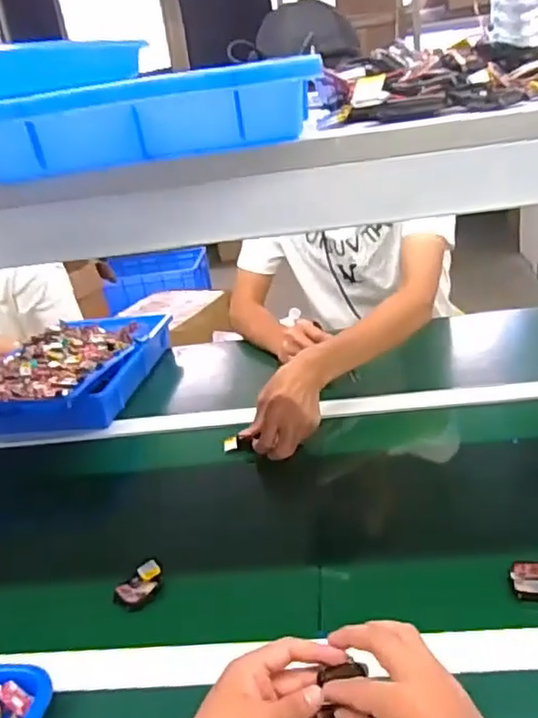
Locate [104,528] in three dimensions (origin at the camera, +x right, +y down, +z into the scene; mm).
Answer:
(-319, 329, 1223)

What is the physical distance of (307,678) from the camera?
0.459 meters

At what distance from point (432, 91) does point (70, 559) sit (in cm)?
110.3

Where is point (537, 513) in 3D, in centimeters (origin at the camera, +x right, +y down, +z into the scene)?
(51.0, 29.3, 118.2)

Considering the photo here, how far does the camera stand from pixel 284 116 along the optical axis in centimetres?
38.2

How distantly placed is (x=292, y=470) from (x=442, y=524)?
23.11 inches

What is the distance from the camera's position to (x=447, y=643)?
562 millimetres

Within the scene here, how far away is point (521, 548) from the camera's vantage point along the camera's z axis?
1203mm

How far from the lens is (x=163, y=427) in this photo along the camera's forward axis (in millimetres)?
1004

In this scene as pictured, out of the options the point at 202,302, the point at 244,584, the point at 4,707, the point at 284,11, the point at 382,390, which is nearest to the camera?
the point at 4,707

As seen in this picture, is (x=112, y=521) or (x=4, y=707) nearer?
(x=4, y=707)

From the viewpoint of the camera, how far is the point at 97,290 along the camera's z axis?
2.834 meters

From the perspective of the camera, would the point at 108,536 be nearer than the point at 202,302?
Yes

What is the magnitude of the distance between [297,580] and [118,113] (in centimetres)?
44.3

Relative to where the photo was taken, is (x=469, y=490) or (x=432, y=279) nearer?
(x=432, y=279)

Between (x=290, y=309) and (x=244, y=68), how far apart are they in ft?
4.879

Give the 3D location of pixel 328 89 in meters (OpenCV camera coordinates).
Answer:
(0.041, -0.183, 0.438)

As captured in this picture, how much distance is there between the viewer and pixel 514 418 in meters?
1.182

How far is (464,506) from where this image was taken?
50.15 inches

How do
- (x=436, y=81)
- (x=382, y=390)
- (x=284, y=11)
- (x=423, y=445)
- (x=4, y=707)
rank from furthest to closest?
(x=382, y=390)
(x=423, y=445)
(x=284, y=11)
(x=4, y=707)
(x=436, y=81)

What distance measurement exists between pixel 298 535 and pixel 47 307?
663mm

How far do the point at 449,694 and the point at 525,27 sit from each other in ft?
1.766

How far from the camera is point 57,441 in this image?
3.229ft
